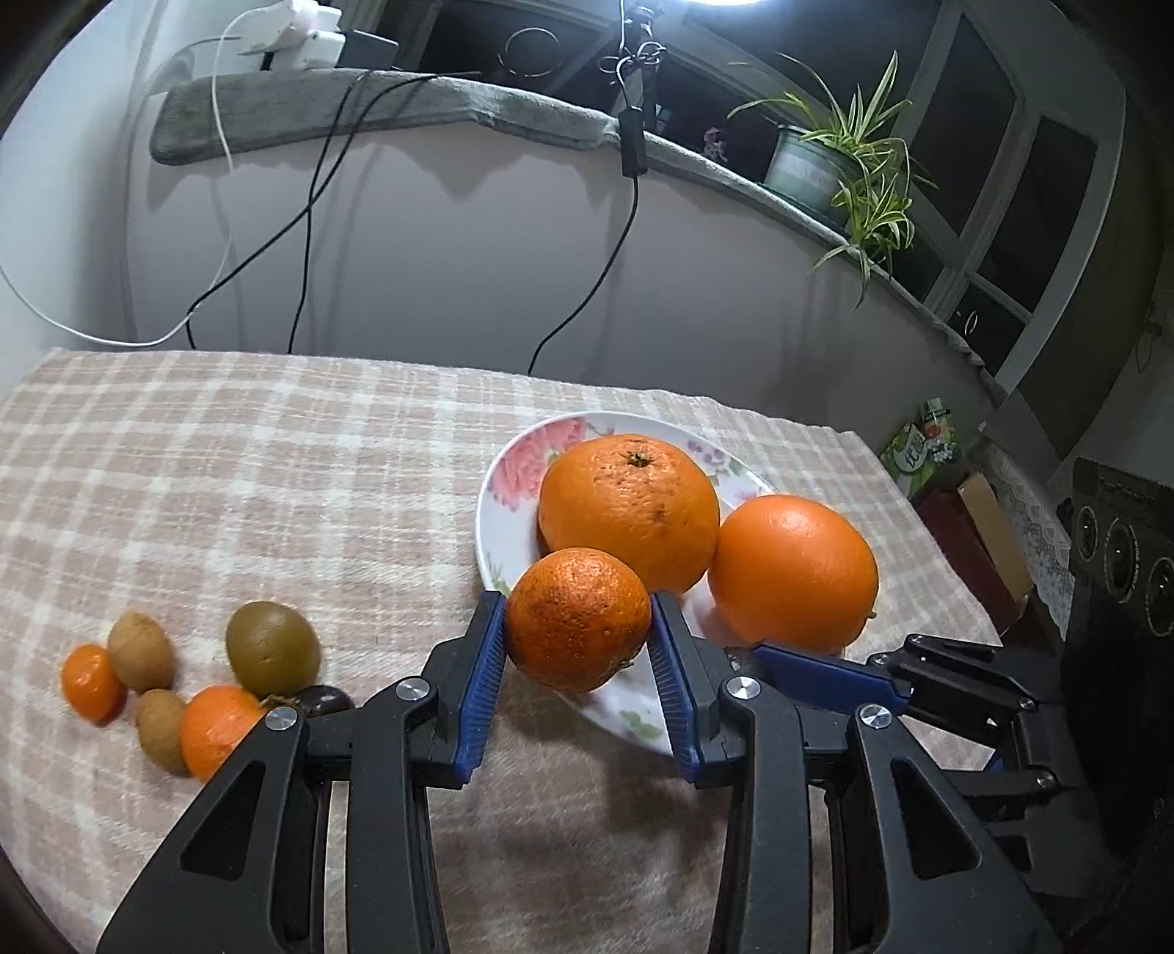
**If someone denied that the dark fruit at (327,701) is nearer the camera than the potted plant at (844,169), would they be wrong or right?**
Wrong

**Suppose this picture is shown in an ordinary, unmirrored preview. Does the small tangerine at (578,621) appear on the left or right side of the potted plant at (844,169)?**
Left

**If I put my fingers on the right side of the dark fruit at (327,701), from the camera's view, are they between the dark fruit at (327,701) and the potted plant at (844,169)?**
Yes

